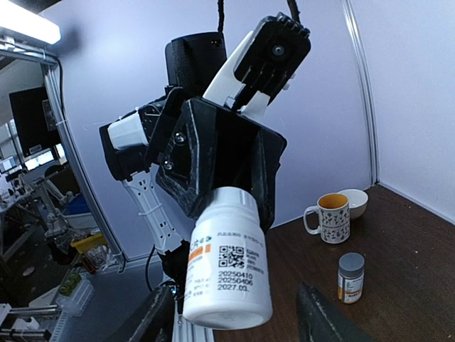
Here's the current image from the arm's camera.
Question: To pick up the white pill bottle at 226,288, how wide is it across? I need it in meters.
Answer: about 0.030 meters

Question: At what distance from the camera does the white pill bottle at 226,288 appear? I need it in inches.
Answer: about 2.8 inches

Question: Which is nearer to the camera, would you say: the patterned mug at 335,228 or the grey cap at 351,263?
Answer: the grey cap

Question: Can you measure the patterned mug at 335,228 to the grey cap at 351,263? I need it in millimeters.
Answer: about 194 millimeters

